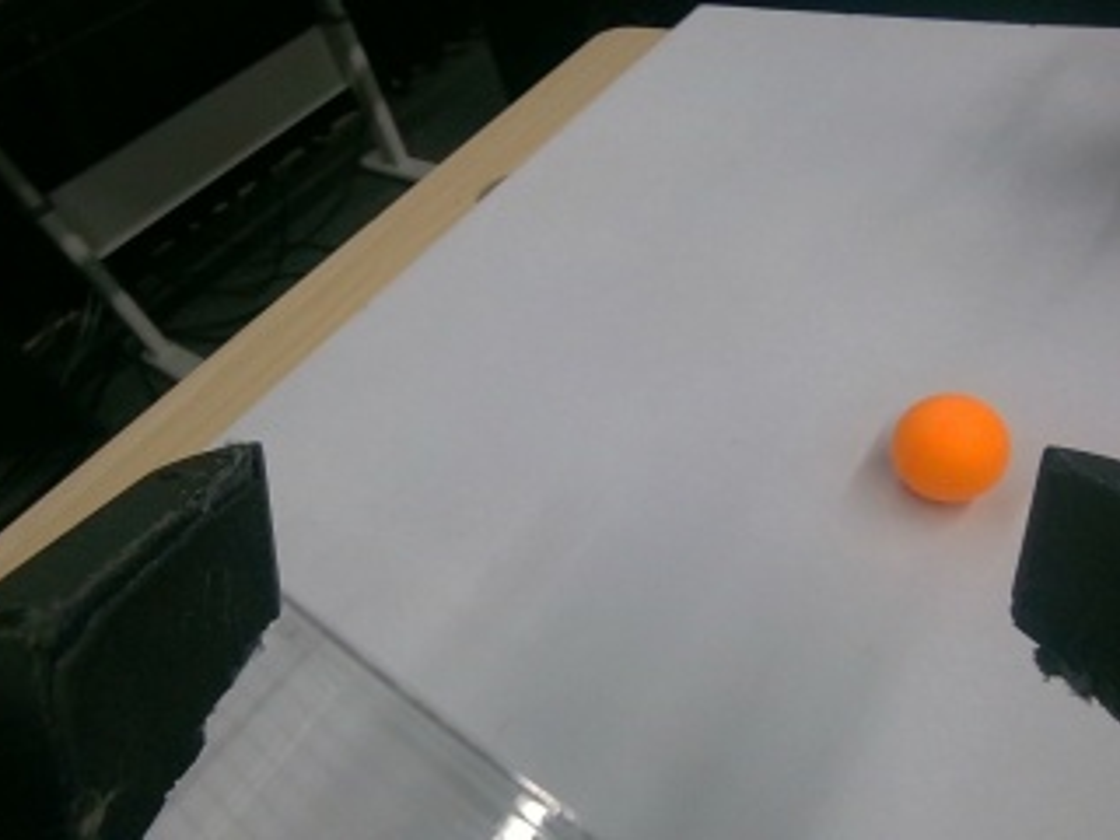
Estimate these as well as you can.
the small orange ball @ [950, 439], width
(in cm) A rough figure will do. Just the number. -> 4
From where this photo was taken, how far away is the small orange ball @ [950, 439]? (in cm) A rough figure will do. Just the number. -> 27
